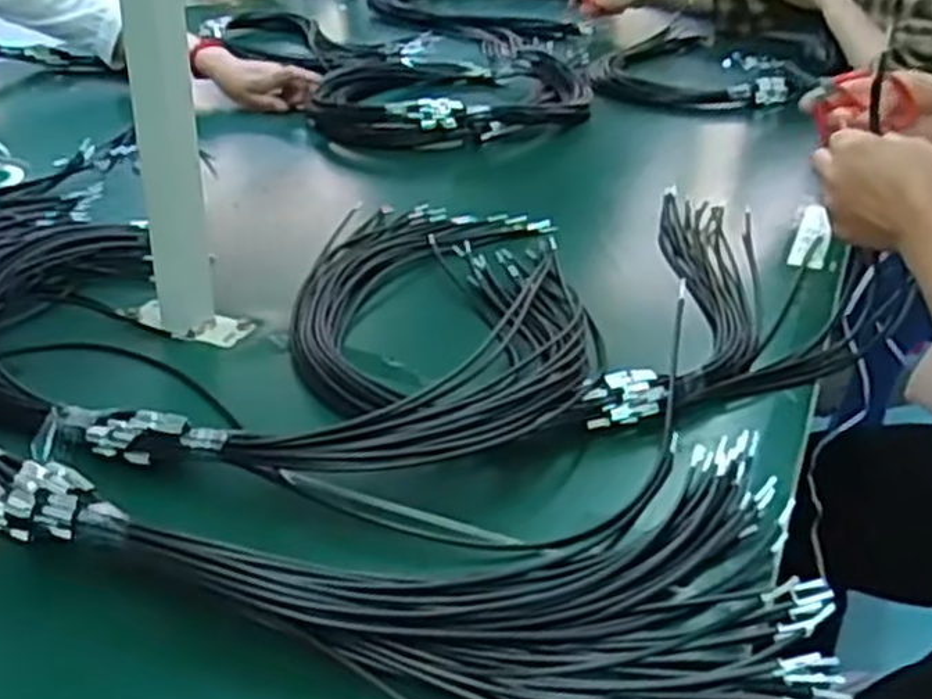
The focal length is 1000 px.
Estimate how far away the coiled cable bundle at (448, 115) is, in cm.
133.1
